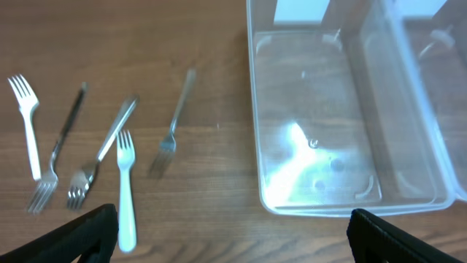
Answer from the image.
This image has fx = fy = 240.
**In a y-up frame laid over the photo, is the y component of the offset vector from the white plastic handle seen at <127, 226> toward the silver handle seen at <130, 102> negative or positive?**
positive

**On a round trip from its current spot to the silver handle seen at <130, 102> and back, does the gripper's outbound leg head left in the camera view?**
yes

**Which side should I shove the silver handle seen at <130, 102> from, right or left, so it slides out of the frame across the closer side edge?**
right

